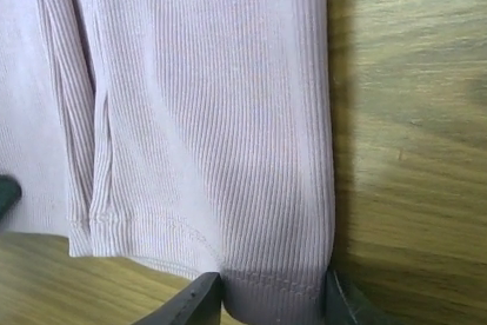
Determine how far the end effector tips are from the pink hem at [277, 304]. About 0.7 centimeters.
